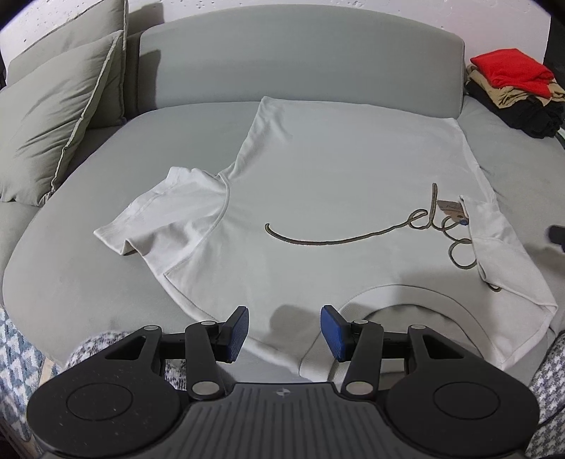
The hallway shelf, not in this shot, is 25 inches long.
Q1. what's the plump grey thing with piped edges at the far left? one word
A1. cushion

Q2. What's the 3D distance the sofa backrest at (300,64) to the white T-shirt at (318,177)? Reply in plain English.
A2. I get 355 mm.

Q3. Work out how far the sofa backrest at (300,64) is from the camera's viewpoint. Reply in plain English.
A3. It's 470 mm away.

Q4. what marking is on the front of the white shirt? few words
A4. thin brown line with loops

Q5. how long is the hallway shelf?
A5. The hallway shelf is 25 inches long.

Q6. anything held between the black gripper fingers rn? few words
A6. nothing held

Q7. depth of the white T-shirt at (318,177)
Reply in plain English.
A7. About 316 mm.

